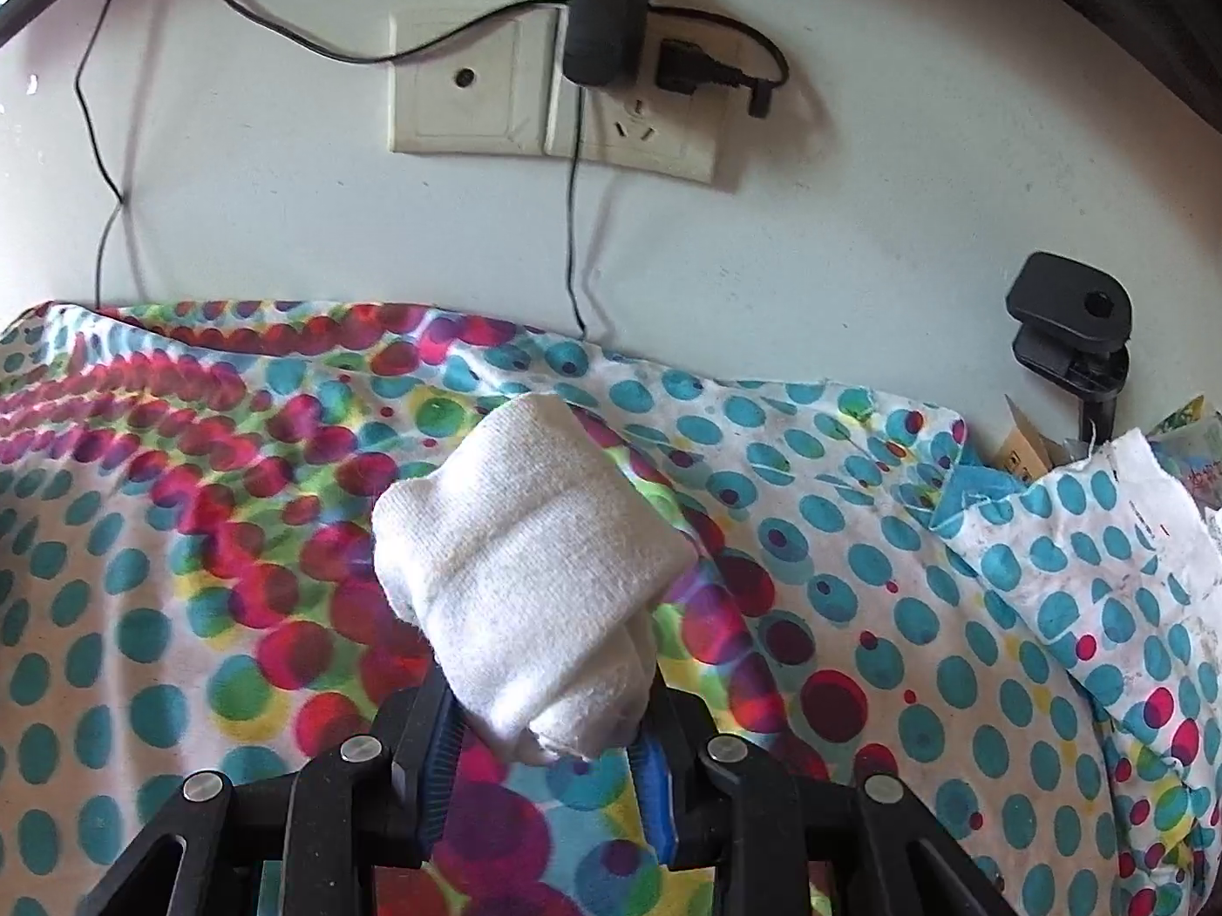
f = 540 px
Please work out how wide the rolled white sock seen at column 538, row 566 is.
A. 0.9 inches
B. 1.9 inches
B.
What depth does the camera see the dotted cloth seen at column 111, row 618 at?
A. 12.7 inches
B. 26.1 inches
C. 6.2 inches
C.
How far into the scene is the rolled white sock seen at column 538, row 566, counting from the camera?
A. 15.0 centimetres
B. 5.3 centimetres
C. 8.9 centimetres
C.
